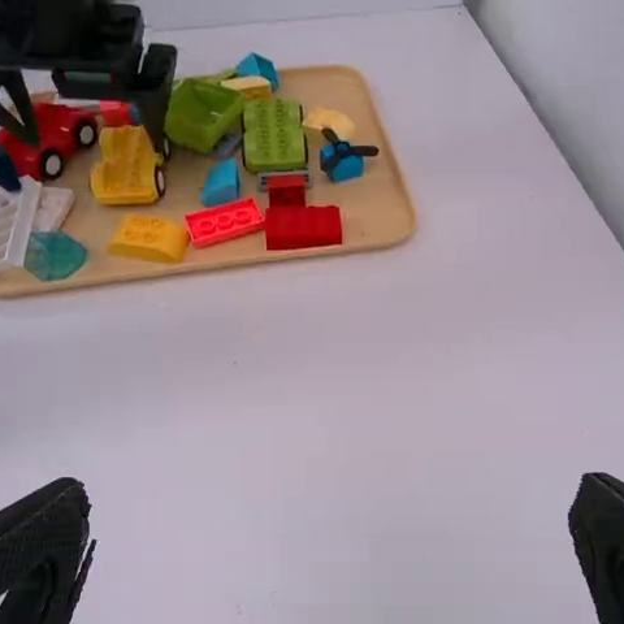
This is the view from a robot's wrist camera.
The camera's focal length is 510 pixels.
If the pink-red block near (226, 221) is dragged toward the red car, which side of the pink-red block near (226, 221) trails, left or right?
right
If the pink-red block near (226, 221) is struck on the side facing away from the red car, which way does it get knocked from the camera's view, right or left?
left
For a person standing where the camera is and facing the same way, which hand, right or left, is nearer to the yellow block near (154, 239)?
left
